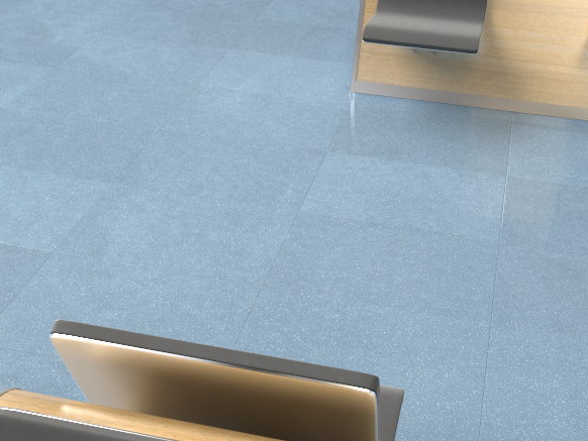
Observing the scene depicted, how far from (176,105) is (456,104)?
1.29m

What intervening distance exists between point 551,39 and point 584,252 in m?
1.29

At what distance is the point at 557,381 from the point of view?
2551mm

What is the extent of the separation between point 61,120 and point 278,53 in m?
1.25

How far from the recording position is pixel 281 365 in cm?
126

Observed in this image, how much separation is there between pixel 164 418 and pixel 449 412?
50.4 inches

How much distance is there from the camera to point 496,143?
383 centimetres

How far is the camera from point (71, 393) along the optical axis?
249cm

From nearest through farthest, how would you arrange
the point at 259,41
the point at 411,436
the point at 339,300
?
the point at 411,436 → the point at 339,300 → the point at 259,41

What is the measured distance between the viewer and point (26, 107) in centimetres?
404

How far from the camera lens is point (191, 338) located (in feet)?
8.84

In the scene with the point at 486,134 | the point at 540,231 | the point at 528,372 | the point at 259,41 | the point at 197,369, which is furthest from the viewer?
the point at 259,41

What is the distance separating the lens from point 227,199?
3.39 meters

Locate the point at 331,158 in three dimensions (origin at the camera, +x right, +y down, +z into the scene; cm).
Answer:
(16, -25, 368)

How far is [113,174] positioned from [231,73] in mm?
1115

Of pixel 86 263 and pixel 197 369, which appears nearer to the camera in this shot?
pixel 197 369

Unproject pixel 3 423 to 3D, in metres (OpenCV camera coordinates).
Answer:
(-0.37, 0.26, 1.16)

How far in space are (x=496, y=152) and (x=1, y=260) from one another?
2.02 metres

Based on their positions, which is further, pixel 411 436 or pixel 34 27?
pixel 34 27

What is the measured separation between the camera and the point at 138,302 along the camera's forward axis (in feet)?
9.32

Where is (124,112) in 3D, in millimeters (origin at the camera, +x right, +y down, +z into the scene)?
(-753, -481, 4019)

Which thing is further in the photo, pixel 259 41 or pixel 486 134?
pixel 259 41

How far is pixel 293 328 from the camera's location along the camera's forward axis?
2.74 m
